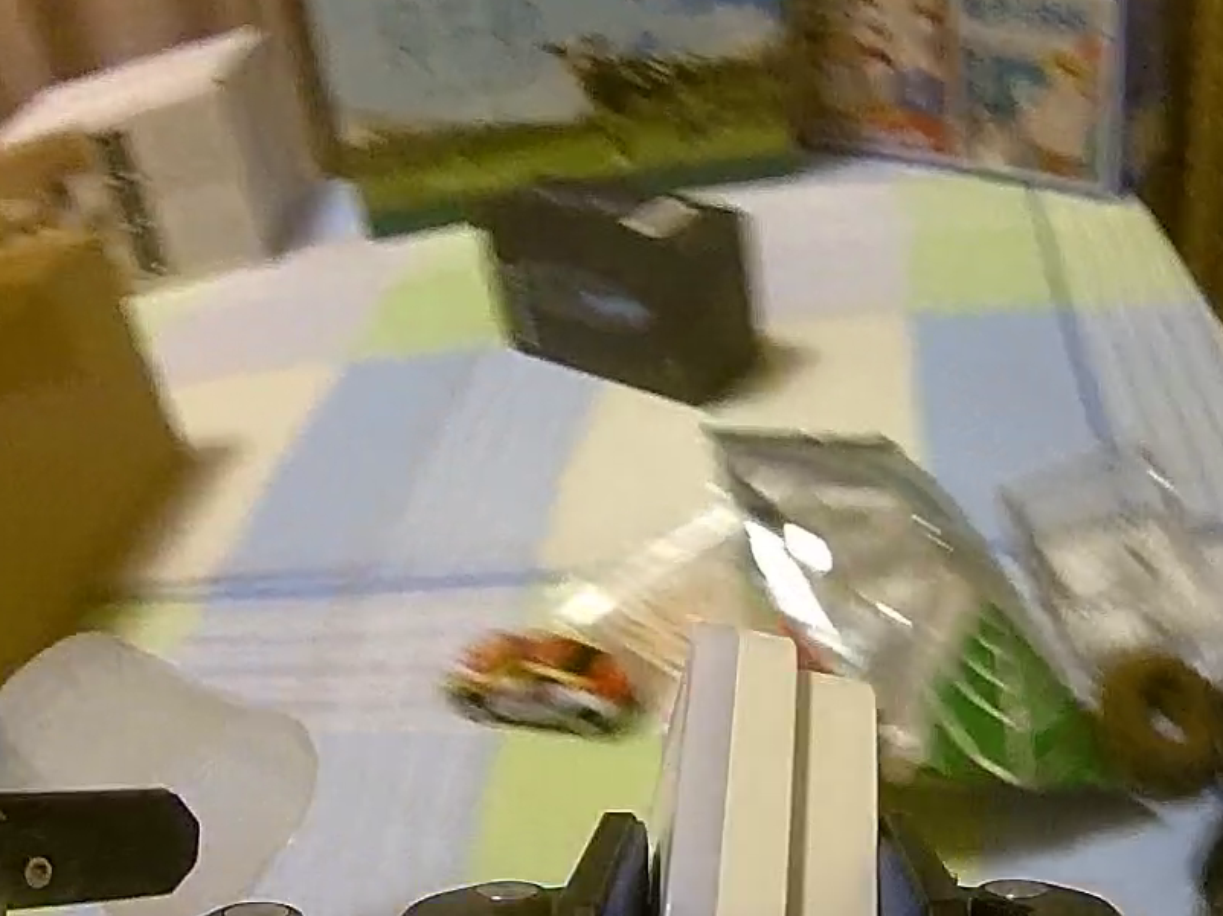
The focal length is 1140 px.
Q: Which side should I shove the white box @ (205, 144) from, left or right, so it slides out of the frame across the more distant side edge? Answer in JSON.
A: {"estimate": "left"}
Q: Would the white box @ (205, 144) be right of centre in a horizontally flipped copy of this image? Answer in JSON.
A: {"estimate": "yes"}
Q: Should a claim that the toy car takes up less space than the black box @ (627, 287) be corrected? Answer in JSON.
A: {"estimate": "no"}
